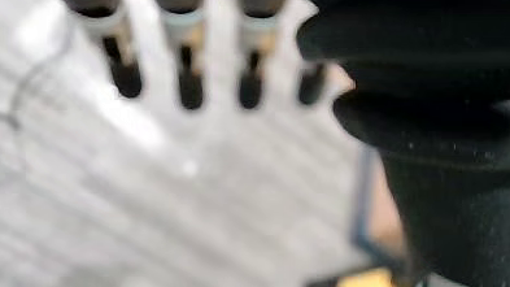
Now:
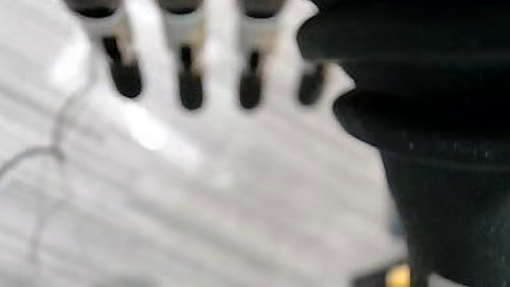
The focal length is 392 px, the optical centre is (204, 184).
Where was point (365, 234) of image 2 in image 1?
[324, 242]
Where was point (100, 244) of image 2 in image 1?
[46, 219]
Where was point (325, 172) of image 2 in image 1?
[293, 175]
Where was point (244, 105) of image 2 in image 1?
on the gripper
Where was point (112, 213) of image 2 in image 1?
[64, 189]
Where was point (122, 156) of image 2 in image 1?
[84, 132]
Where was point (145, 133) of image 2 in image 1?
[112, 111]
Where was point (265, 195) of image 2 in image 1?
[229, 190]
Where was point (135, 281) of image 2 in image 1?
[79, 261]
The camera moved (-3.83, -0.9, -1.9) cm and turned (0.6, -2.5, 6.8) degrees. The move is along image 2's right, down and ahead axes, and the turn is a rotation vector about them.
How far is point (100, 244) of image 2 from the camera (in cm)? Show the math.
In image 1: (46, 219)
Lens distortion: small
Without the rotation = (46, 219) rotated by (-0.6, 2.5, -6.8) degrees = (71, 240)
Parallax in x = 71 - 100 = -29 px
Pixels from centre = 71 - 204 = -133 px
Depth = (focal length * move right - pixels from centre * move ahead) / parallax = (392 * (-3.83) - (-133) * (-1.9)) / (-29) = (-1501.36 - 252.7) / (-29) = -1754.06 / (-29) = 60.5 cm
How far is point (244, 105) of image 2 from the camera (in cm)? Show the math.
In image 1: it moves with the camera, so can't triangulate
Estimated depth ≈ 16.9 cm
